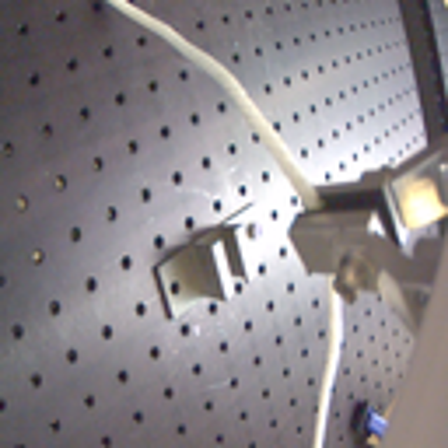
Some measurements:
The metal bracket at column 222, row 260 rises 2.9 centimetres from the table.
